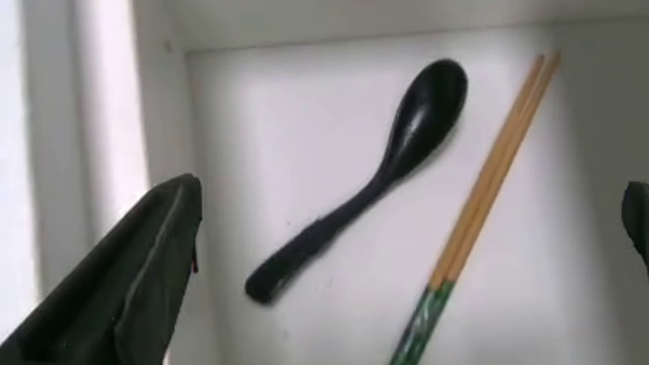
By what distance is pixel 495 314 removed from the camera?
0.989 ft

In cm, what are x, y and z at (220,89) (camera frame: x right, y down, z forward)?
(-5.9, -5.2, 32.9)

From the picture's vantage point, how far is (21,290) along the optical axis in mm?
152

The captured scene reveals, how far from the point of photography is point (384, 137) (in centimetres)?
32.4

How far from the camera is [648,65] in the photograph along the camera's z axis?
1.107 feet

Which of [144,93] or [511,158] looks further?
[511,158]

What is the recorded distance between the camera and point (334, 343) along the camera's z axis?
29.7 centimetres

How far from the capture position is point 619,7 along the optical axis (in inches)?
13.06

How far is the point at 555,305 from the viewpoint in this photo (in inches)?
11.89

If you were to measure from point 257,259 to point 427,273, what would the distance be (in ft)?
0.304

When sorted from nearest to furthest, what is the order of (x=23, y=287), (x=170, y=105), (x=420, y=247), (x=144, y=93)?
(x=23, y=287)
(x=144, y=93)
(x=170, y=105)
(x=420, y=247)

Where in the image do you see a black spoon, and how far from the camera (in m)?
[369, 192], 0.310 m

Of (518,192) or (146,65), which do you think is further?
(518,192)

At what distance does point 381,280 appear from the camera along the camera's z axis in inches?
12.03

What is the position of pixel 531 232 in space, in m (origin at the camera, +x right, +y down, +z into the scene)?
(0.118, 0.028, 0.313)

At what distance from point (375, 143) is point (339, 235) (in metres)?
0.057

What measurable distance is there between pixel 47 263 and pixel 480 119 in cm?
24.5

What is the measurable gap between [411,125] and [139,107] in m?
0.155
